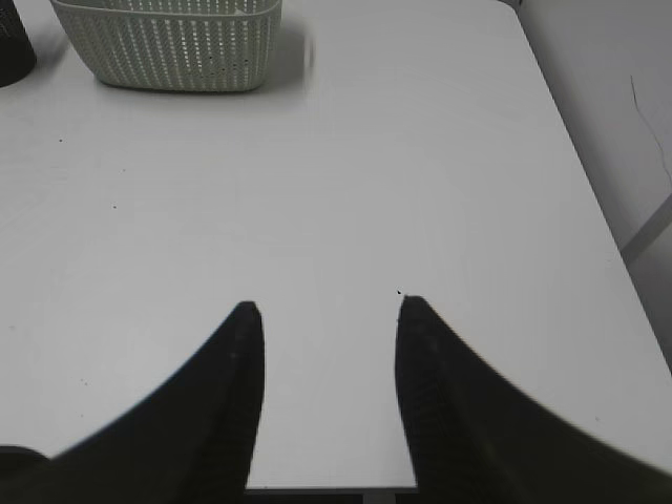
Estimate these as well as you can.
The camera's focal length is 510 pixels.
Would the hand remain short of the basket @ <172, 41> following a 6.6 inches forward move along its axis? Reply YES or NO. YES
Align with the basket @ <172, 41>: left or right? left
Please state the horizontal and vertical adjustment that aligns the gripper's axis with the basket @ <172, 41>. left by 5.3 inches and up by 1.5 inches
